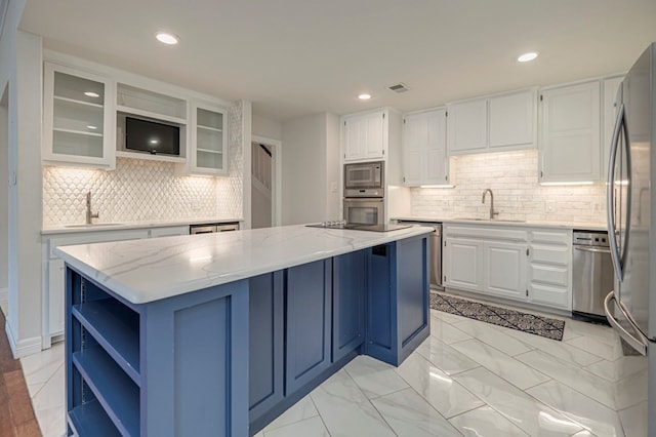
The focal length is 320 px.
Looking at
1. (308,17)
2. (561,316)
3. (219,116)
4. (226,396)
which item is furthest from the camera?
(219,116)

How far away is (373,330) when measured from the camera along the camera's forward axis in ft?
7.79

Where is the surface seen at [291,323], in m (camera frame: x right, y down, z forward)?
(-0.19, 0.55, 1.70)

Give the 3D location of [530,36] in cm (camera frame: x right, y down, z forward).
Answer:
(156, -140, 249)

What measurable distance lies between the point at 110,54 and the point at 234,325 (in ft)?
9.76

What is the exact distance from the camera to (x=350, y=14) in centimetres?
224

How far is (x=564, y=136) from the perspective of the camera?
135 inches

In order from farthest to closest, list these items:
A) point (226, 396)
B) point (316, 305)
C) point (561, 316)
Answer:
point (561, 316), point (316, 305), point (226, 396)

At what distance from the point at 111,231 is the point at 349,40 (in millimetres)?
2597

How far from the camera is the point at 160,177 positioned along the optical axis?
3854mm

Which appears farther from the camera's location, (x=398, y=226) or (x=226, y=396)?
(x=398, y=226)

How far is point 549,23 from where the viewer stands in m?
2.31

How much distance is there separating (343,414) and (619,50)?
3580mm

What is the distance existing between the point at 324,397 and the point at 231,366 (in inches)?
40.3

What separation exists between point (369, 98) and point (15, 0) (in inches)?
130

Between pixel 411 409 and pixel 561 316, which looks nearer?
pixel 411 409

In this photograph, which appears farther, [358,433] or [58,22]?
[58,22]

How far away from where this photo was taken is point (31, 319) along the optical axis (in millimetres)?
2500

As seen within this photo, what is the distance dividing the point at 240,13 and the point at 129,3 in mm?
697

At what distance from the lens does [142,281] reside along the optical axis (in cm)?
93

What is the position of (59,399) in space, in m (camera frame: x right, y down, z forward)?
(-1.57, 1.06, 1.89)

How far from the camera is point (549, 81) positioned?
3402 millimetres

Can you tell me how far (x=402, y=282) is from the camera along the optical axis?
7.59ft
